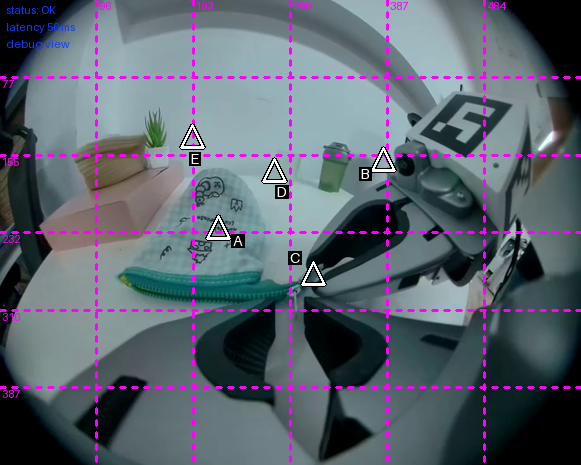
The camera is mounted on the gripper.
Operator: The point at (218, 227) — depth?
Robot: 0.151 m
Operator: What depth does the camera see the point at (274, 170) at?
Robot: 0.549 m
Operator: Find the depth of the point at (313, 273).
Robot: 0.115 m
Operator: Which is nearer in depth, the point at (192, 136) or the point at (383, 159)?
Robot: the point at (192, 136)
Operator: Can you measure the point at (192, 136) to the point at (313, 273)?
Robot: 0.582 m
